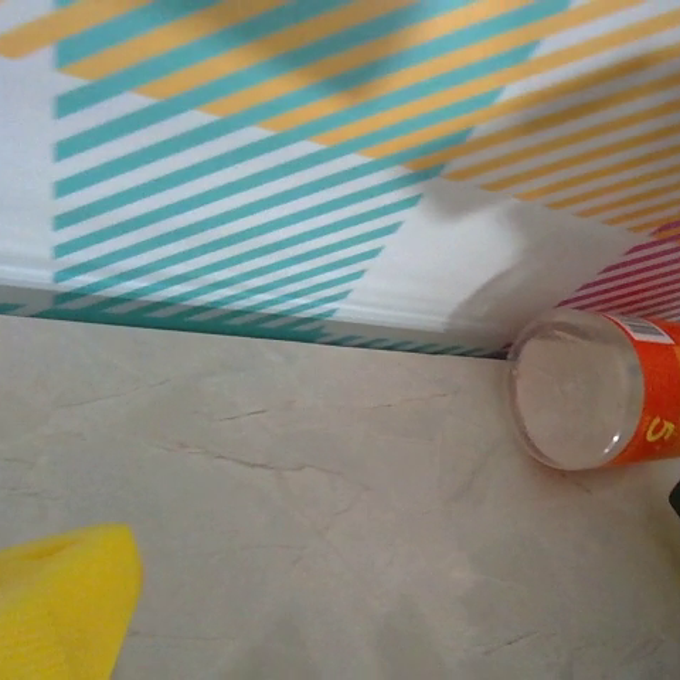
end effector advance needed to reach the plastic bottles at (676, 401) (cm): 10
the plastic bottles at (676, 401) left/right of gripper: right
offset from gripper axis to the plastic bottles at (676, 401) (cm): right by 9; down by 3
